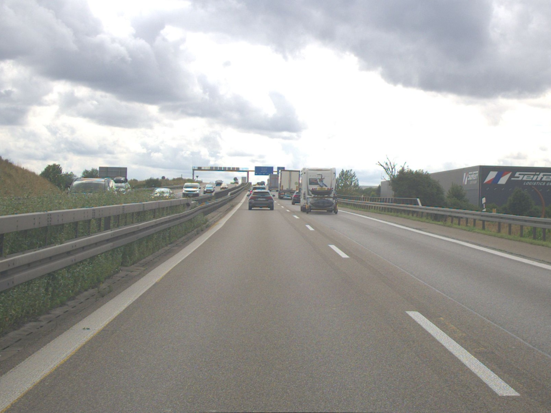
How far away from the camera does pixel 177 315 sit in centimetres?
1430

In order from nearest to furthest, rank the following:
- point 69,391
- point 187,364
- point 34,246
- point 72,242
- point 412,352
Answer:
point 69,391 < point 187,364 < point 412,352 < point 34,246 < point 72,242

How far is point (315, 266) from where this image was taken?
2367 centimetres

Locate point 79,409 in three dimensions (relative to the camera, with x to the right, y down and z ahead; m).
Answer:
(-1.35, 1.39, 8.13)

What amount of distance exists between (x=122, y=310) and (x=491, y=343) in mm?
5028

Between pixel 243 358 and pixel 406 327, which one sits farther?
pixel 406 327

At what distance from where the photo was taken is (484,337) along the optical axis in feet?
40.4

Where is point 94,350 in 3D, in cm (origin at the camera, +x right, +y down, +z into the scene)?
(-171, 135, 1115)

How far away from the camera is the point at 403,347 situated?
11527 millimetres

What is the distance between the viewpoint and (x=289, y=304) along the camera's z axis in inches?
620

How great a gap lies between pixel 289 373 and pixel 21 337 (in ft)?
11.8

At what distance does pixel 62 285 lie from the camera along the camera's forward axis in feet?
49.1

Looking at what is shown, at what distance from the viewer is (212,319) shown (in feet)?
45.3

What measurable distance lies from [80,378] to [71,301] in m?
6.09

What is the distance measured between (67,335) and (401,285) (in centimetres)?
796

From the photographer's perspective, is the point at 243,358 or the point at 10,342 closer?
the point at 243,358

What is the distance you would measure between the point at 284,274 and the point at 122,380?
12006 mm

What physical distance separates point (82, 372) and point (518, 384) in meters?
3.55

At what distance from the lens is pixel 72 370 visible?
10.00 metres

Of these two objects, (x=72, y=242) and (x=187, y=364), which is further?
(x=72, y=242)

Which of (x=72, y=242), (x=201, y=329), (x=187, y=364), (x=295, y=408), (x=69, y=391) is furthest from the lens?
(x=72, y=242)

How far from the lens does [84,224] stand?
1871 cm

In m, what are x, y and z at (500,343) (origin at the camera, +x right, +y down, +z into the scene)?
(2.27, 1.38, 11.92)
